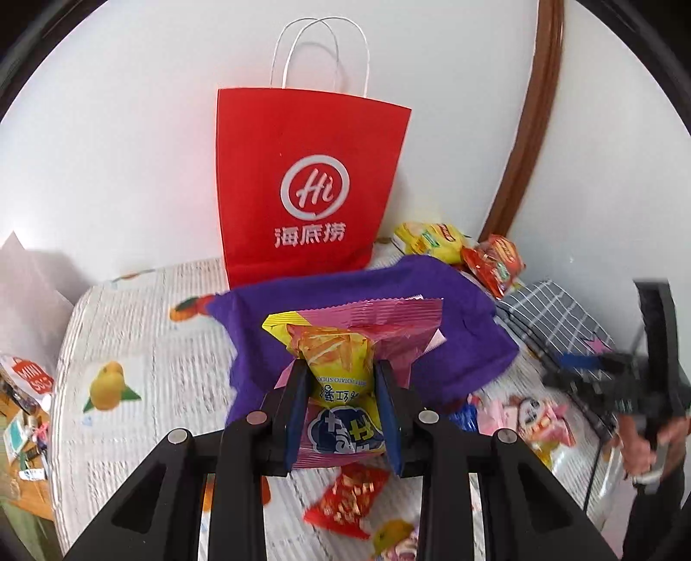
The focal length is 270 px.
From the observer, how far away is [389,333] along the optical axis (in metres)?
0.128

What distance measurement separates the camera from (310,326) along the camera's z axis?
0.441 feet

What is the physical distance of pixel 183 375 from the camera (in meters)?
0.249

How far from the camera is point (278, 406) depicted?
8.0cm

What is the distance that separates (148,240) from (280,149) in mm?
275

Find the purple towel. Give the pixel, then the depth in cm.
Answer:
[458,319], 37.6 cm

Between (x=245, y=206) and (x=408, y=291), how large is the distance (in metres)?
0.269

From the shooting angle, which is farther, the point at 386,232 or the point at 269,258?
the point at 386,232

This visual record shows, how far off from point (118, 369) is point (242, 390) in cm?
18.6

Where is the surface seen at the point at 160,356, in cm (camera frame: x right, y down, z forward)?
(-21.6, 6.7, 25.8)

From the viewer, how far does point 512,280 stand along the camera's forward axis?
46.7 cm

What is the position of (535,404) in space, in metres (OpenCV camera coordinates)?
(0.224, 0.121, 0.228)

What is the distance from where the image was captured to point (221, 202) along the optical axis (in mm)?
257

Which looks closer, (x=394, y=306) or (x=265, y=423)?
(x=265, y=423)

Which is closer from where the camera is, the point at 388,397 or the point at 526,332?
the point at 388,397

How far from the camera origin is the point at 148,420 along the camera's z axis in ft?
0.647

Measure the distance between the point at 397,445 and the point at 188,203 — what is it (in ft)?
1.355

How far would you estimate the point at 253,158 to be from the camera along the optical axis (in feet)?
0.770

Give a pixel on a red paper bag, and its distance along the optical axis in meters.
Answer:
(311, 190), 0.290 meters
